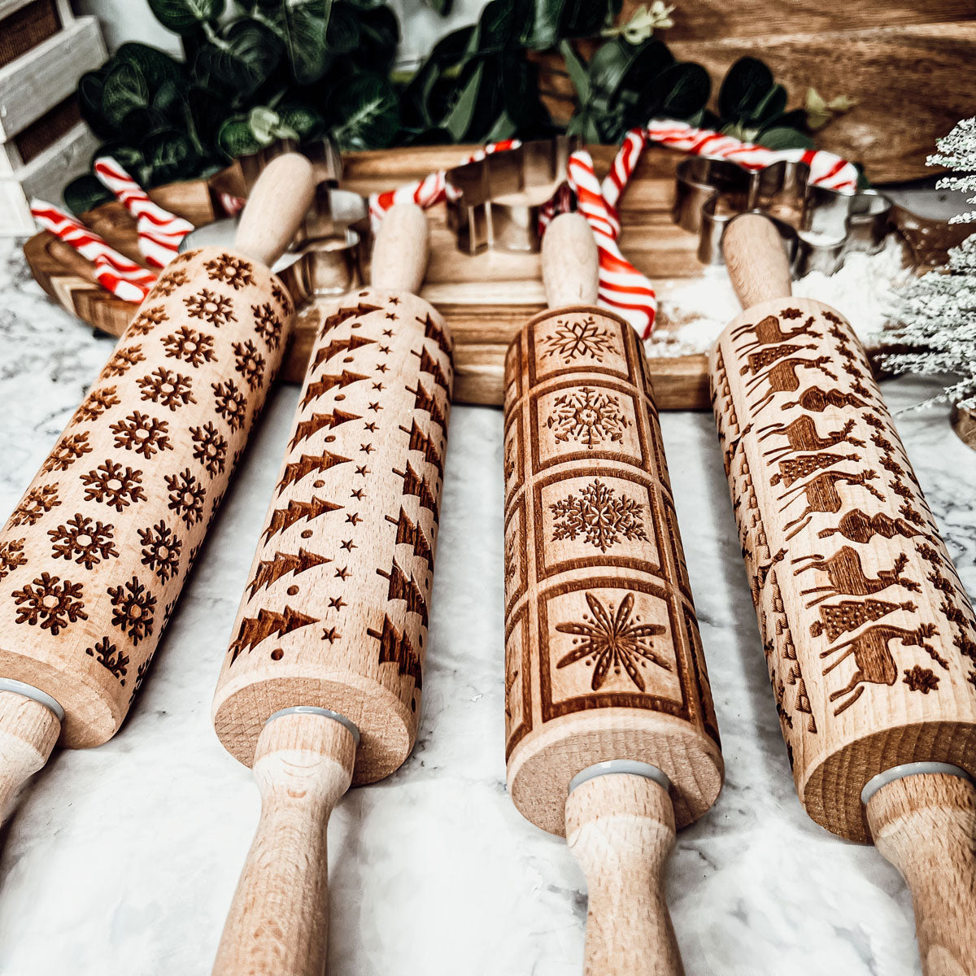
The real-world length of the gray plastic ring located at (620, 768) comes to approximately 2.6 cm.
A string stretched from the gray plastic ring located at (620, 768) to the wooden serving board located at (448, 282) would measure 24.9 cm.
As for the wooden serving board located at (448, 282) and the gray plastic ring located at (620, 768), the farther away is the wooden serving board.
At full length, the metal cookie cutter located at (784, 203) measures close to 8.7 cm.
